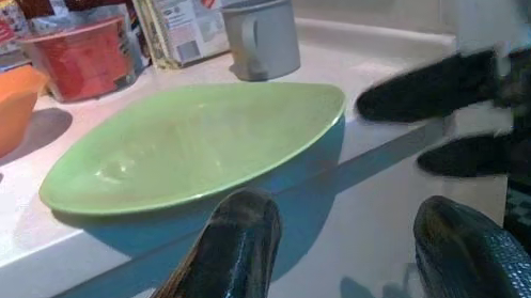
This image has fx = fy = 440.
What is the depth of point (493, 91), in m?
0.185
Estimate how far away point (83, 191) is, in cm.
28.5
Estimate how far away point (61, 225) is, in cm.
27.3
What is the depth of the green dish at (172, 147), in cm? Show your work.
Physical span ~ 21.9 cm
Edges: (42, 185), (344, 98)
Span in the image = sqrt((344 - 42)**2 + (185 - 98)**2) = 314 px
Depth = focal length * physical span / span in the image = 440 * 21.9 / 314 = 30.7 cm
